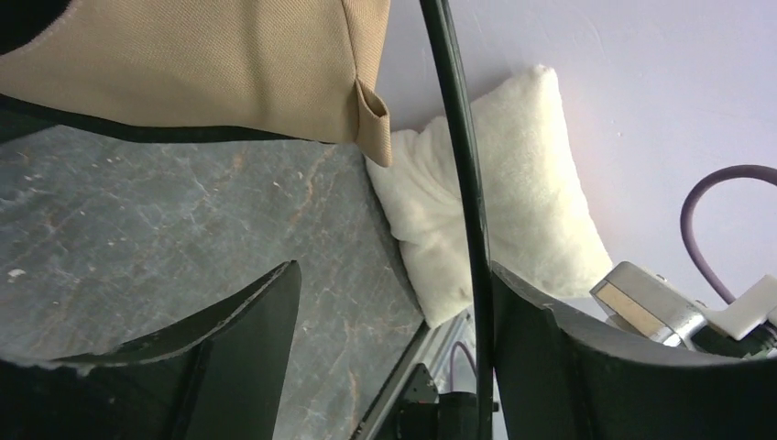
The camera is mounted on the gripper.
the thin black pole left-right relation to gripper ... right
